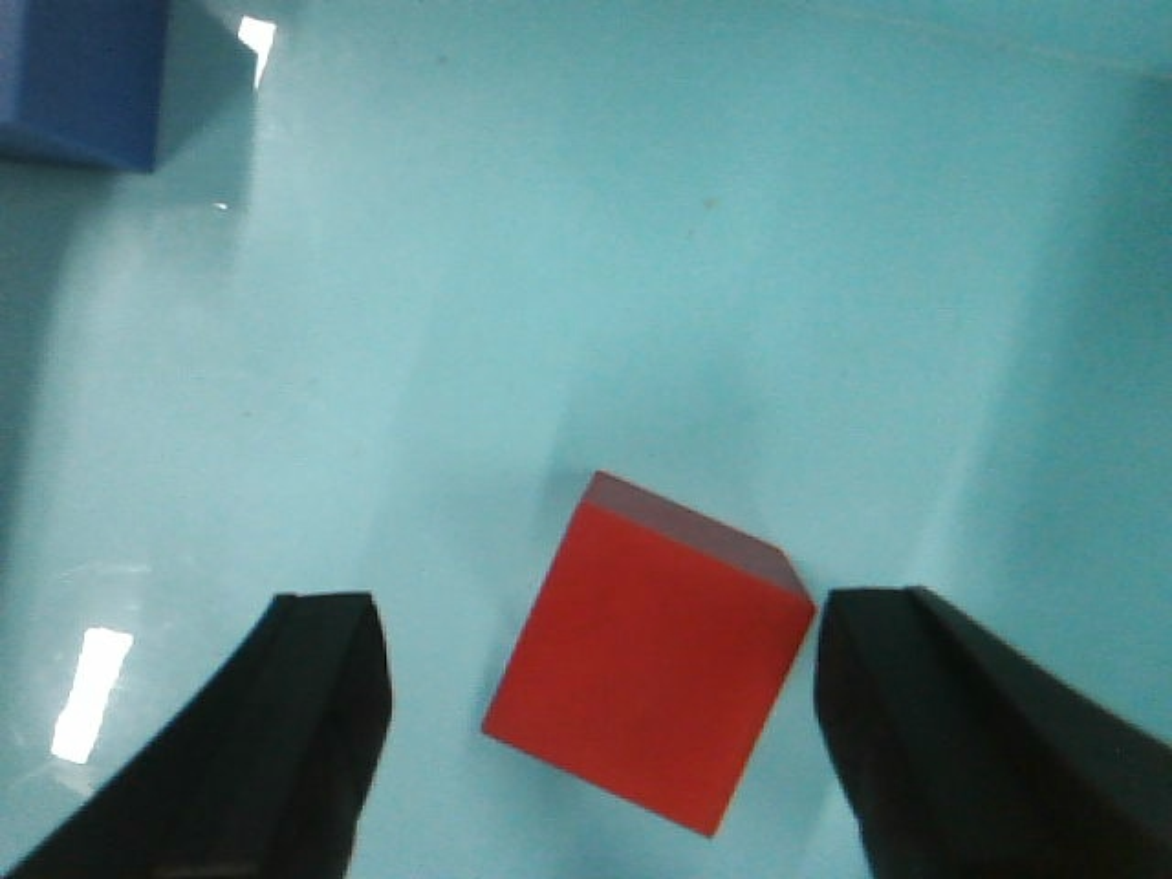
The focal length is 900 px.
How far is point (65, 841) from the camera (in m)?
0.073
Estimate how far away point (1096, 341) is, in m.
0.158
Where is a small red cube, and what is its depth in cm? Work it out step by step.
Location: (665, 630)
Endpoints: (537, 599), (770, 705)
Apparent size = √((770 - 537)² + (705 - 599)²) = 256 px
Real size ≈ 3.7 cm
Depth = focal length · real size / apparent size = 900 · 3.7 / 256 = 13.0 cm
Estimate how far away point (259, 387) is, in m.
0.171
